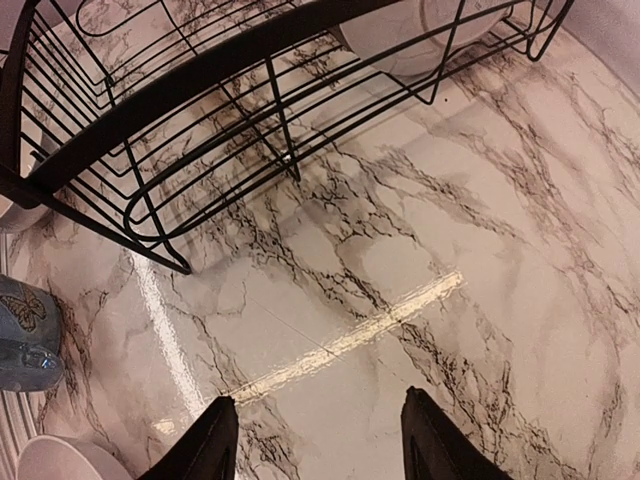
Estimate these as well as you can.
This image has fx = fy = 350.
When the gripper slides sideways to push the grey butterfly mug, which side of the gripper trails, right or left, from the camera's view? right
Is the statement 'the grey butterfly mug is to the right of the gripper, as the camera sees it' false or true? false
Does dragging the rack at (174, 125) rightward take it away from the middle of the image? no
